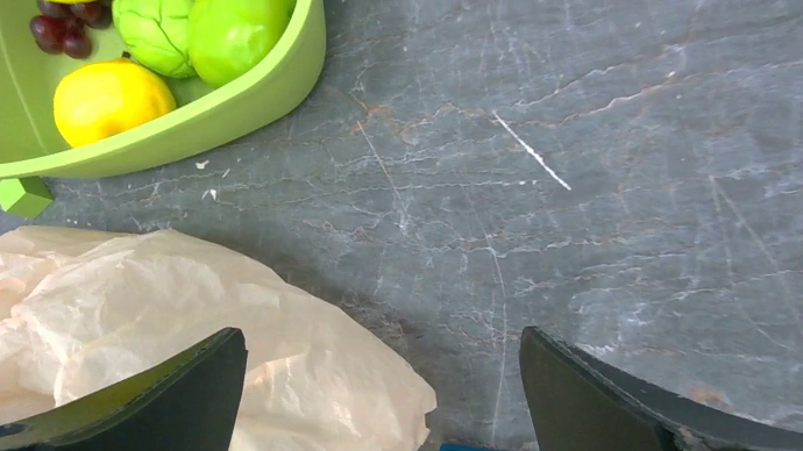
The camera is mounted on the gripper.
Prompt: Suppose the plastic bag at <68, 306> moved straight down the image without any sideways drift. Would it end up in the left half of the frame?
Response: yes

Prompt: To push the yellow fruit at <112, 94> out of the shot without it ever being centred, should the camera turn right or left?
Response: right

Prompt: Laying a cloth over one half of the frame, left or right, which half leaves the part of the plastic bag at <68, 306> uncovered?
Response: right

